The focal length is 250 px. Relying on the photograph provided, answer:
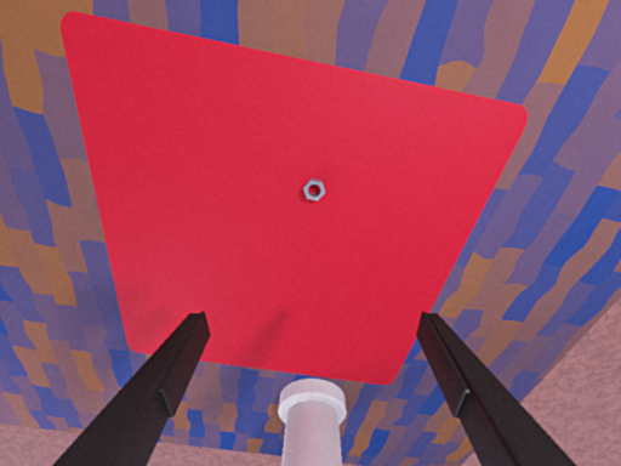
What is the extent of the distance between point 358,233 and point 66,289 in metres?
0.316

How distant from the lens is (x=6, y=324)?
0.981ft

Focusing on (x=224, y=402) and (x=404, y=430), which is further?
(x=404, y=430)

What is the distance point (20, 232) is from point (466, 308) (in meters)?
0.456

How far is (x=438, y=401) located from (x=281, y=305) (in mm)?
268

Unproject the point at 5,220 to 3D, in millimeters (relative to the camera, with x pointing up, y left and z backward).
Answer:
(12, 286, -237)

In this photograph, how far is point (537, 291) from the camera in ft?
0.862

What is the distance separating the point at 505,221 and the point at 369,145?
0.145 metres

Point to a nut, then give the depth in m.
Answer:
(311, 194), 0.215 m

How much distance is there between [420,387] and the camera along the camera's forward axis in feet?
1.106

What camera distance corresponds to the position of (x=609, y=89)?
0.181 meters

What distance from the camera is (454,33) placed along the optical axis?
0.169 m

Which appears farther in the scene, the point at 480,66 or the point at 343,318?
the point at 343,318

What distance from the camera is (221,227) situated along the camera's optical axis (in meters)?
0.236

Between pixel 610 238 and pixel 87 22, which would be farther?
pixel 610 238

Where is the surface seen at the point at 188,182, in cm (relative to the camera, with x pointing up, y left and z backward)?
(4.3, 10.4, -21.7)

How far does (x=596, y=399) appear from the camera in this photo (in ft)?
5.783

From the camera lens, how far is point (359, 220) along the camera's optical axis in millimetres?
230
